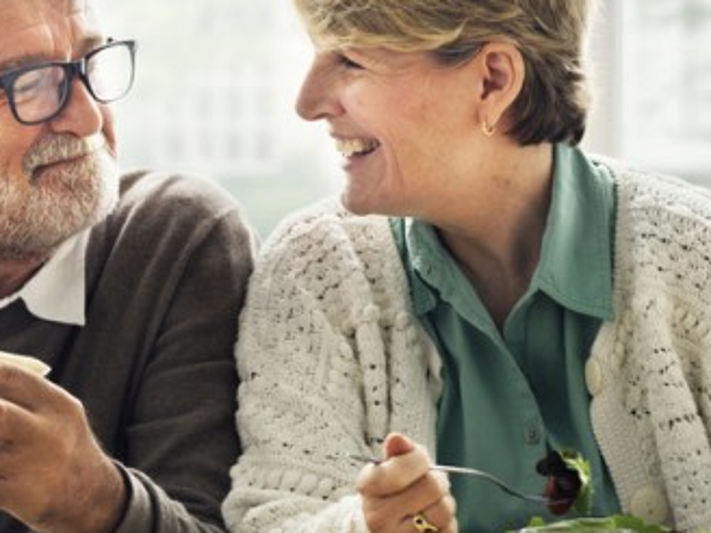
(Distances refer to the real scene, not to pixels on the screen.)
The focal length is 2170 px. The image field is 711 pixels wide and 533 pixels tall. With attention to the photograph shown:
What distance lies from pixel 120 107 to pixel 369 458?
129 cm

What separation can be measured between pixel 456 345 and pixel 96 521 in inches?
17.9

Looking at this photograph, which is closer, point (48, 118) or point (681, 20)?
point (48, 118)

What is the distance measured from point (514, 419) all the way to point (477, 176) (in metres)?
0.25

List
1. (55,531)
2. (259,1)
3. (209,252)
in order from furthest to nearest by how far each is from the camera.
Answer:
(259,1) > (209,252) > (55,531)

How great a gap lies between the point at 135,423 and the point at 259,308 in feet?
0.57

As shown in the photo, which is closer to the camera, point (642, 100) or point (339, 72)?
point (339, 72)

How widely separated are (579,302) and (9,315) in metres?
0.60

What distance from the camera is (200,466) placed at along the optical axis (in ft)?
7.10

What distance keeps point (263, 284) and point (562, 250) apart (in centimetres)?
31

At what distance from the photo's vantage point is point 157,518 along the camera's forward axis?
79.0 inches

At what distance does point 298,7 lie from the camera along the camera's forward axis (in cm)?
228

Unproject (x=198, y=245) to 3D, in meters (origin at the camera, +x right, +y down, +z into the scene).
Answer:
(-0.17, -0.02, 2.31)

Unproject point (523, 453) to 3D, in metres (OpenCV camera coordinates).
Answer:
(0.17, 0.19, 2.18)

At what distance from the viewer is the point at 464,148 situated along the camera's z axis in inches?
88.0

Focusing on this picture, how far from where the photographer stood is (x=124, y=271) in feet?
7.54

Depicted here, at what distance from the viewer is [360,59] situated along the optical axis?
2226mm

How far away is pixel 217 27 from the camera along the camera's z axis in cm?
332

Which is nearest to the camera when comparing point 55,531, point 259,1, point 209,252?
point 55,531

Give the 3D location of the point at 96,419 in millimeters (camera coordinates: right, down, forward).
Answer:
(-269, 159, 2243)

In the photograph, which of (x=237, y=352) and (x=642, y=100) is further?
(x=642, y=100)

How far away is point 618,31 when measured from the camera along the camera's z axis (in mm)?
3354

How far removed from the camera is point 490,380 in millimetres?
2223
